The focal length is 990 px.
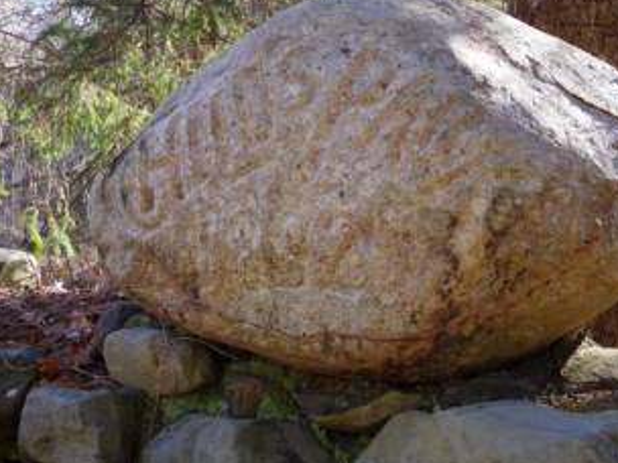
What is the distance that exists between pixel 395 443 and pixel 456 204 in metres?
0.52

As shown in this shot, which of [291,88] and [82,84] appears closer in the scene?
[291,88]

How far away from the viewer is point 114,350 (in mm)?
2625

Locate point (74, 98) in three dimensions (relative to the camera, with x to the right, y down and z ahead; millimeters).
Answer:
(-1248, -707, 5197)

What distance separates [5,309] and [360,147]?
1711mm

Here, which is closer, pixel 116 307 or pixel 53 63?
pixel 116 307

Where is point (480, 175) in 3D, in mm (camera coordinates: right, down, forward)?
(342, -112, 1994)

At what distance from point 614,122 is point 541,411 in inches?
26.3

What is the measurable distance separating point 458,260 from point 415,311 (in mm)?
136

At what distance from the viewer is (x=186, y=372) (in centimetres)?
246

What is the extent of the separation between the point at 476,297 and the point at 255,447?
2.04 feet

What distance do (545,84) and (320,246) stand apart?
0.61 m

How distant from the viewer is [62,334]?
3.00 meters

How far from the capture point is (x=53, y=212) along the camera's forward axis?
610cm

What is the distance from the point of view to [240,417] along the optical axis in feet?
7.88

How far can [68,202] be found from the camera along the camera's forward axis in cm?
531

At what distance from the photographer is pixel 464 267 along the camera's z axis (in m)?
2.01

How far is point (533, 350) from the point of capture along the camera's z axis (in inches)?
94.9

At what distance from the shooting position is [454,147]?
201 cm

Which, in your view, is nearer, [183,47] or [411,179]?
[411,179]

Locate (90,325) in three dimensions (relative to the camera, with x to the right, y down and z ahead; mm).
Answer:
(-665, 287, 2998)

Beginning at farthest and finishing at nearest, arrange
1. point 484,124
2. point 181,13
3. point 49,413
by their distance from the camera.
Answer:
point 181,13, point 49,413, point 484,124

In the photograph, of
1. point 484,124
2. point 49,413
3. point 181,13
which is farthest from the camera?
point 181,13
